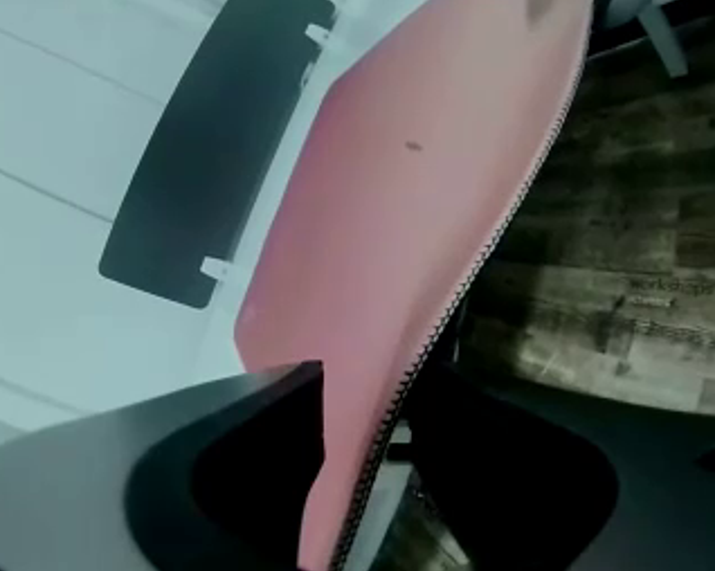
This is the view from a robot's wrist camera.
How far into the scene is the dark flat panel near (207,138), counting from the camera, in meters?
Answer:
Approximately 0.675m.
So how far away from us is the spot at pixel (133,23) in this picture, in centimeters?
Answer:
That's 62.8cm.
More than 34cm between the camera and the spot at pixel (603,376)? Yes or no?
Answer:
Yes
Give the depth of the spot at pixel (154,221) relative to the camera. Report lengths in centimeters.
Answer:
Close to 66.5cm.
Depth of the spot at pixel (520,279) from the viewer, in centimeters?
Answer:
About 105.2cm.
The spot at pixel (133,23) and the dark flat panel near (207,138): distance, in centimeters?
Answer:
Close to 43.6cm.
